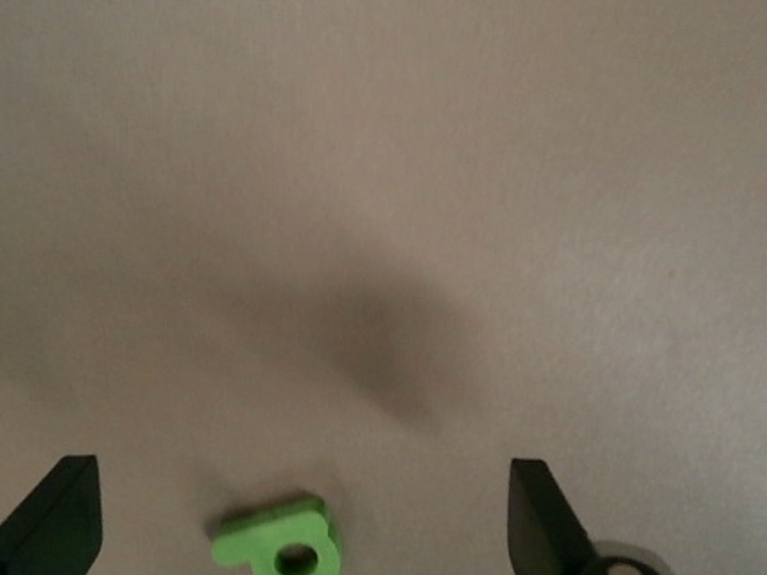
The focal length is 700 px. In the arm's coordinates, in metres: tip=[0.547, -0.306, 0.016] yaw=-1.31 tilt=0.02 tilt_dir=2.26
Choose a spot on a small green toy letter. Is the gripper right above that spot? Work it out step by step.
Small green toy letter: at (289, 541)
Where the gripper would land: (311, 456)
Offset right in the picture ≈ -0.006 m
Offset up in the picture ≈ -0.021 m
Picture right, in the arm's axes = (cos(yaw), sin(yaw)) = (cos(-1.31), sin(-1.31)) = (0.258, -0.966)
Picture up, in the arm's axes = (-sin(yaw), cos(yaw)) = (0.966, 0.258)
Move = offset right × picture right + offset up × picture up = -0.006 × (0.258, -0.966) + (-0.021) × (0.966, 0.258) = (-0.022, 0.000) m
Target = tip + move = (0.547, -0.306) + (-0.022, 0.000) = (0.525, -0.306) m
Length of the move = √((-0.022)² + 0.000²) = 0.022 m
Lined up (within 0.02 m)? 0.022 ≥ 0.02, so no
